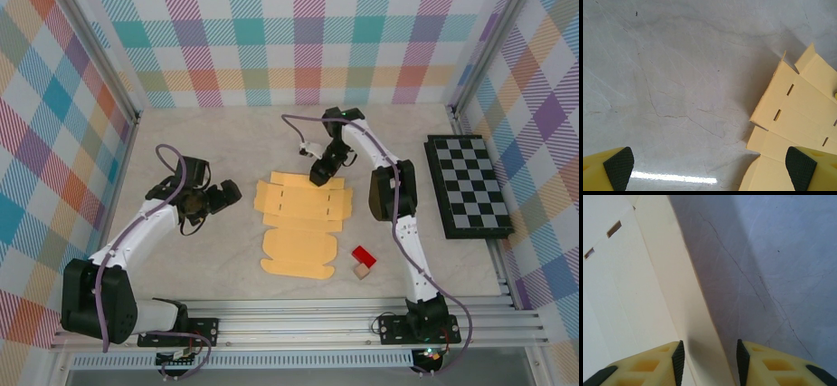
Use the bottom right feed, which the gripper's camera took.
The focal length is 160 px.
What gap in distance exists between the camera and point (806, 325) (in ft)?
0.28

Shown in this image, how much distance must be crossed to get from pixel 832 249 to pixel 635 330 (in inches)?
5.68

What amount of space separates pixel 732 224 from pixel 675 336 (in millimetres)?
84

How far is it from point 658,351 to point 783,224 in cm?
9.3

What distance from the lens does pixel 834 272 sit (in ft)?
0.26

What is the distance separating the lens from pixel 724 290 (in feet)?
0.33

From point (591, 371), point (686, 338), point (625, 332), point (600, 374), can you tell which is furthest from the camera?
point (591, 371)

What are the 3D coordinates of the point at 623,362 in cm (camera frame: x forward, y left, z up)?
(6.6, 3.6, -3.1)

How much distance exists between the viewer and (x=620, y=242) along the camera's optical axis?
0.12m

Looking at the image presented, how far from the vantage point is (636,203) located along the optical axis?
0.348 feet

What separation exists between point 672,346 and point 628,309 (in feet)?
0.23

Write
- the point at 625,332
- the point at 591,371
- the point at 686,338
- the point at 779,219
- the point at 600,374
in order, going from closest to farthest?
1. the point at 600,374
2. the point at 779,219
3. the point at 686,338
4. the point at 625,332
5. the point at 591,371

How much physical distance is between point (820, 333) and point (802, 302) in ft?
0.06

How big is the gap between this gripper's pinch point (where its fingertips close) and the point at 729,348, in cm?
2.0

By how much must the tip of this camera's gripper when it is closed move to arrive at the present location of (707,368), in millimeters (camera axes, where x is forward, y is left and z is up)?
(6, 2, -14)

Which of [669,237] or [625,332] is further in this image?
[625,332]

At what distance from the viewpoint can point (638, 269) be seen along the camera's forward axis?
115mm

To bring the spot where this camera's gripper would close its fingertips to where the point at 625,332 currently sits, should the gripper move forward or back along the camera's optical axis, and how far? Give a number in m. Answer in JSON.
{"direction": "forward", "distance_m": 0.044}

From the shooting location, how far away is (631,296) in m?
0.12

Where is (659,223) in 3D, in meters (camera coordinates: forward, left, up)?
(0.097, 0.031, 0.042)

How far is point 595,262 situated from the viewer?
0.449 ft

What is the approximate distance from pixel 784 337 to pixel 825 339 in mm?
20

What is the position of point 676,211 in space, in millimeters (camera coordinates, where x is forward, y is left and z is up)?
(106, 22, 54)

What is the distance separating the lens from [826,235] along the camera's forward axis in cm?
7.7

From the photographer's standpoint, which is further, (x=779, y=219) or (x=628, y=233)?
(x=628, y=233)

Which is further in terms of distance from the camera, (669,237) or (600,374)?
(669,237)

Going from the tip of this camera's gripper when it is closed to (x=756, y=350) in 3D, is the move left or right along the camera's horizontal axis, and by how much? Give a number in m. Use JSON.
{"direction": "right", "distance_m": 0.022}
